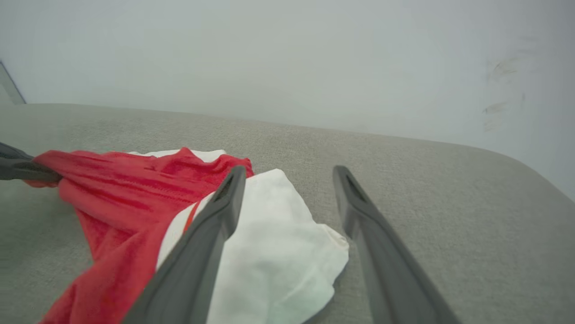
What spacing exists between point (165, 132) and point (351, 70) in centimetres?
38.8

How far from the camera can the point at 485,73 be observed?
435 millimetres

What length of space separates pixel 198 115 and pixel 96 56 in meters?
0.413

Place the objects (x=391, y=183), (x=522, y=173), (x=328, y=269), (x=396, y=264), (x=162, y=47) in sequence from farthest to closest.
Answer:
1. (x=162, y=47)
2. (x=522, y=173)
3. (x=391, y=183)
4. (x=328, y=269)
5. (x=396, y=264)

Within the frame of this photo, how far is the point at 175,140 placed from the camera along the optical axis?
30.8 cm

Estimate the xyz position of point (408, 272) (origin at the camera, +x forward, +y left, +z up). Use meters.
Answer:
(0.059, -0.033, -0.031)

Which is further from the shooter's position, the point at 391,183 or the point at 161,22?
the point at 161,22

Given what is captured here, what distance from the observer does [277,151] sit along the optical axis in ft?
0.972

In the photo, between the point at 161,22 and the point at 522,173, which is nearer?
the point at 522,173

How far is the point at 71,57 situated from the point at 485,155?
0.974 meters

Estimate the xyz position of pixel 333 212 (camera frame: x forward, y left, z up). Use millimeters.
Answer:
(208, -45, -51)

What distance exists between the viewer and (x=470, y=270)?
0.553ft

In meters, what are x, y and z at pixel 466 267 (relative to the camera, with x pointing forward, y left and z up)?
(0.169, -0.144, -0.087)

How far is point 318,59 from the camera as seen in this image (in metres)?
0.476

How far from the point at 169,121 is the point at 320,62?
32.8cm

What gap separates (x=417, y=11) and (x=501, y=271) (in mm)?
444

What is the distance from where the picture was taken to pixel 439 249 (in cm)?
18.3

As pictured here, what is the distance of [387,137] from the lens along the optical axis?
362 millimetres

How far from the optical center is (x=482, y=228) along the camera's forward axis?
20.5cm

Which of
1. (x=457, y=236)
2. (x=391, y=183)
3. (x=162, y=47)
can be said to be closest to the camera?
(x=457, y=236)

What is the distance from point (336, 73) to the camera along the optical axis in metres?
0.485

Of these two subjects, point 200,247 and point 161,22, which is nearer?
point 200,247

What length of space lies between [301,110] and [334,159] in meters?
0.283
